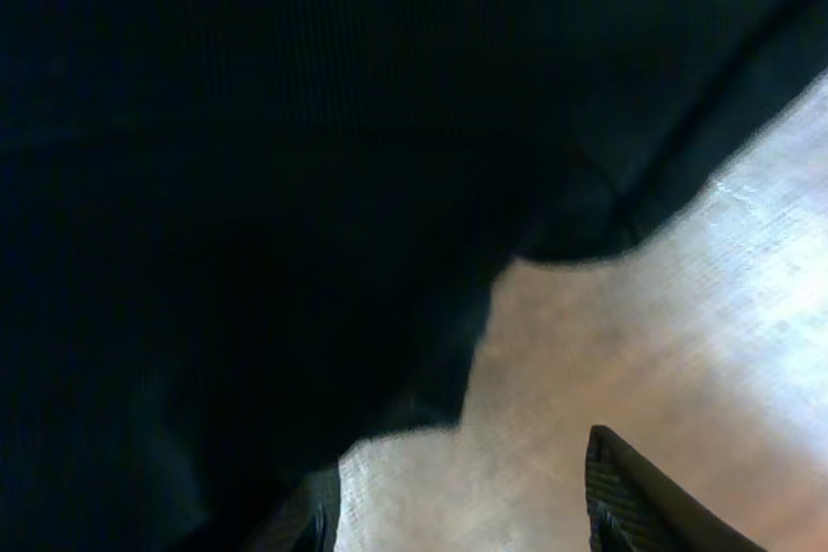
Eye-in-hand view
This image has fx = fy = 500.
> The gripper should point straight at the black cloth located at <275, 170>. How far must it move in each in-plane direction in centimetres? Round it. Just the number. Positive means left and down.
+3, -5
